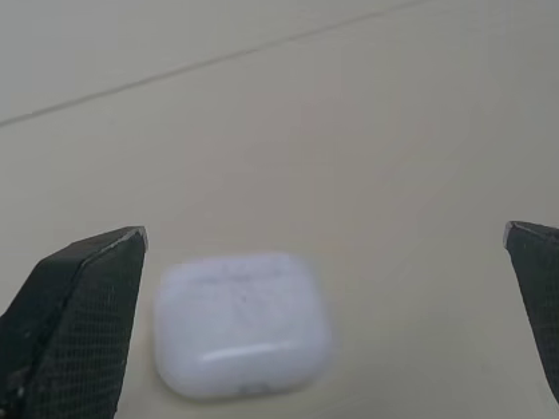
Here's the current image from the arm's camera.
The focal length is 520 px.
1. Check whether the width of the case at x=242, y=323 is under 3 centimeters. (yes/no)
No
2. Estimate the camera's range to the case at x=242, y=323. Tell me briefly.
The case at x=242, y=323 has a depth from the camera of 160 millimeters.
